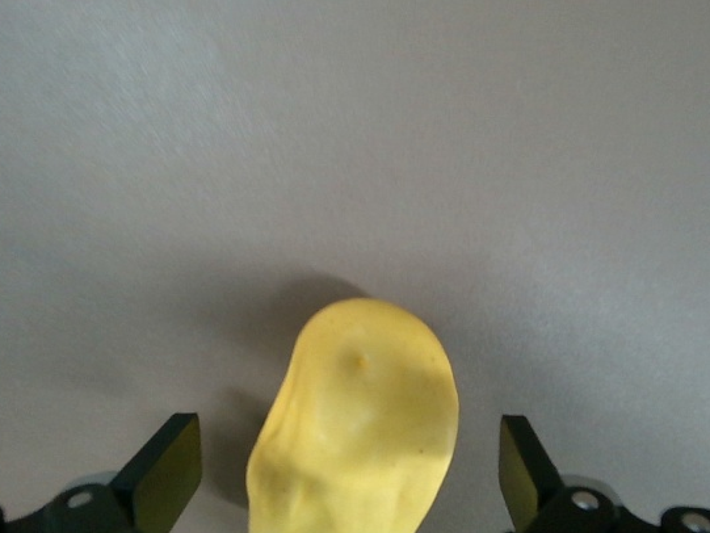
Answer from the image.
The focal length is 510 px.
Estimate the distance from the camera to the potato located at (353,443). In m, please. Use a full sentence.

The distance between the lens and the potato located at (353,443) is 0.143 m.

Depth reading at the spot at (68,82)? In m, please. Use a full sentence.

Measured from the camera, the spot at (68,82) is 0.171 m away.

hey which is further back, the spot at (681,436) or the spot at (64,54)
Use a full sentence.

Between the spot at (681,436) and the spot at (64,54), the more distant from the lens is the spot at (681,436).

